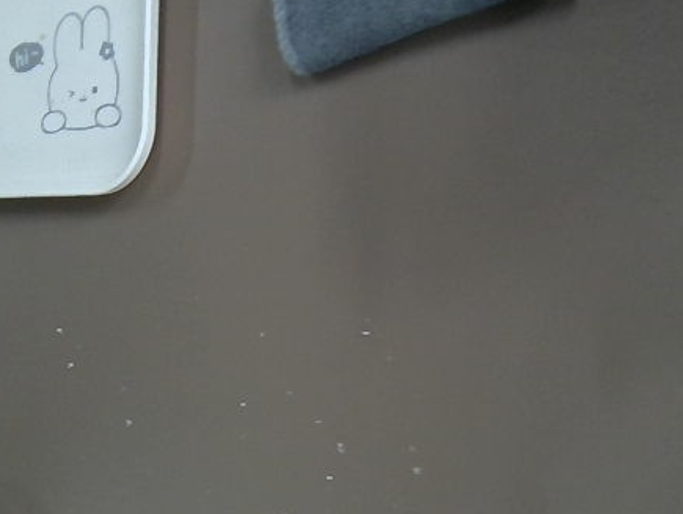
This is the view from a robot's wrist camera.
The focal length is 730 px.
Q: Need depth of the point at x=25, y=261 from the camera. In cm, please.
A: About 41.4 cm.
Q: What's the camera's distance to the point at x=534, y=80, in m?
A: About 0.277 m.
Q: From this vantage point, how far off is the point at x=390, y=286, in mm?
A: Maybe 303 mm.
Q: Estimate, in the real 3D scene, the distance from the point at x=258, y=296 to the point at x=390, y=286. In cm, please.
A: approx 6.7 cm
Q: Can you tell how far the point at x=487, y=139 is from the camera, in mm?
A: The camera is 285 mm from the point at x=487, y=139.
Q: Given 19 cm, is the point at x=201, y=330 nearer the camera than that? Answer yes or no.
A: No
